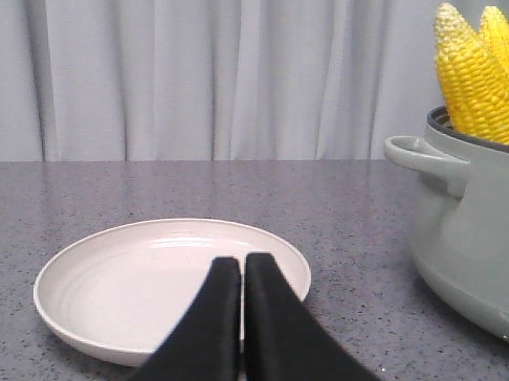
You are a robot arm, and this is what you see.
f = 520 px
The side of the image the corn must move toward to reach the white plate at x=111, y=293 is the left.
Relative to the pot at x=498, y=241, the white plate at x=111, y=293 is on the left in the image.
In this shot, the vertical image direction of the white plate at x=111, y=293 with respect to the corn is down.
